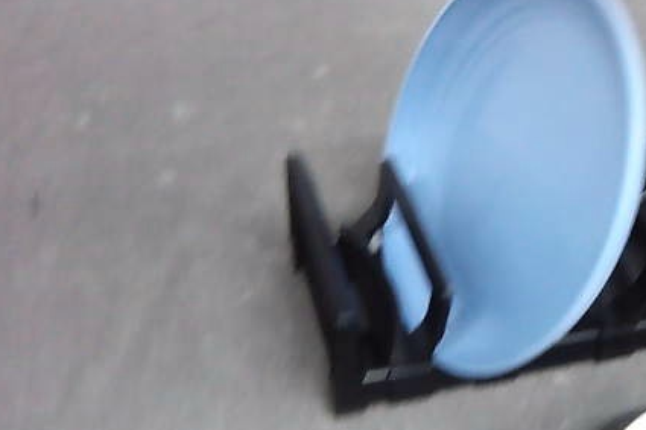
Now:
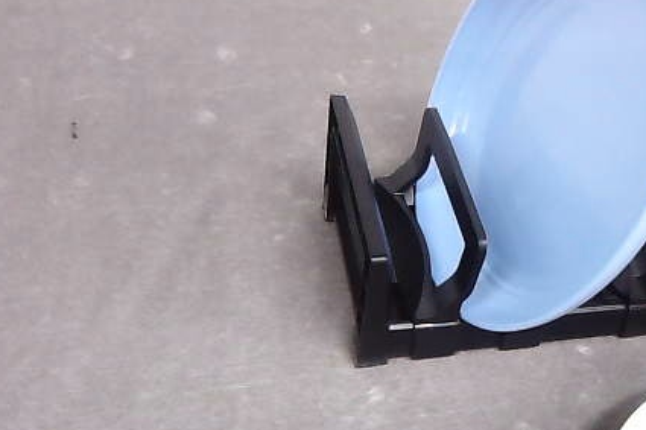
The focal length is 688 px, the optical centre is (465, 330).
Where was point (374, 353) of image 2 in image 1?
[351, 403]
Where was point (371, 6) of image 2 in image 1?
[326, 49]
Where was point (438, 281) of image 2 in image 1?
[409, 329]
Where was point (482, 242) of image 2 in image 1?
[449, 287]
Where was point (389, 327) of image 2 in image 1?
[364, 378]
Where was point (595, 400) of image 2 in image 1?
[576, 429]
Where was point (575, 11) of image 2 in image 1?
[519, 49]
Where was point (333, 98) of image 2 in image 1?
[289, 154]
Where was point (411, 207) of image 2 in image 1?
[375, 256]
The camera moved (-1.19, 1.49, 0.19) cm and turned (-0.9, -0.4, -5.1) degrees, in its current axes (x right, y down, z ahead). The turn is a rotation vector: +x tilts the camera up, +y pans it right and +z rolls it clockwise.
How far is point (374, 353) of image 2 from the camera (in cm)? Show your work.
Same point in image 1: (351, 403)
Lens distortion: small
Without the rotation = (351, 403) rotated by (0.9, 0.4, 5.1) degrees = (351, 382)
Shift in y = 382 - 353 = 29 px
Pixels from centre = 382 - 330 = 52 px
Depth = (focal length · move down - pixels from centre · move ahead) / shift = (688 · 1.49 - 52 · 0.19) / 29 = (1025.12 - 9.88) / 29 = 1015.24 / 29 = 35.0 cm
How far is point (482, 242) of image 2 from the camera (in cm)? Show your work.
Same point in image 1: (449, 287)
Lens distortion: small
Without the rotation = (449, 287) rotated by (0.9, 0.4, 5.1) degrees = (458, 275)
Shift in y = 275 - 242 = 33 px
Pixels from centre = 275 - 330 = -55 px
Depth = (focal length · move down - pixels from centre · move ahead) / shift = (688 · 1.49 - (-55) · 0.19) / 33 = (1025.12 - (-10.45)) / 33 = 1035.57 / 33 = 31.4 cm
